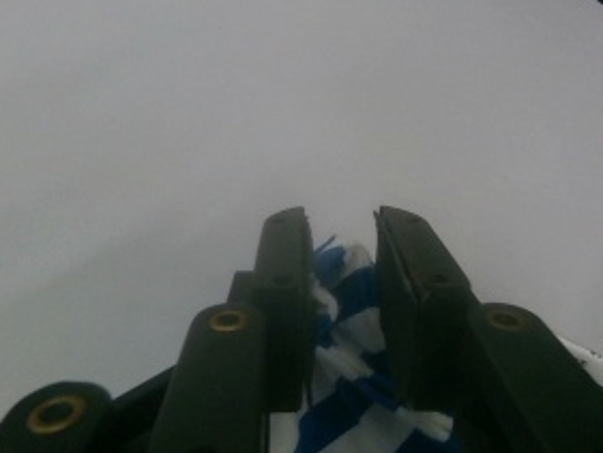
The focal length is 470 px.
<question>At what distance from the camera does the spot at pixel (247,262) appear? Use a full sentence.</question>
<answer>The camera sees the spot at pixel (247,262) at a depth of 140 millimetres.</answer>
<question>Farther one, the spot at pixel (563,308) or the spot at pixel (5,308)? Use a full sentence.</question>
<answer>Between the spot at pixel (563,308) and the spot at pixel (5,308), the greater distance from the camera belongs to the spot at pixel (563,308).</answer>
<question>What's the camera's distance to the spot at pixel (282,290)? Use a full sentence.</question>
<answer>The spot at pixel (282,290) sits 78 millimetres from the camera.</answer>
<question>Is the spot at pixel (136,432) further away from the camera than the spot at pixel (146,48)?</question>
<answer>no</answer>
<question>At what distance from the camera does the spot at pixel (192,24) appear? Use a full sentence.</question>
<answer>From the viewpoint of this photo, the spot at pixel (192,24) is 183 millimetres away.</answer>
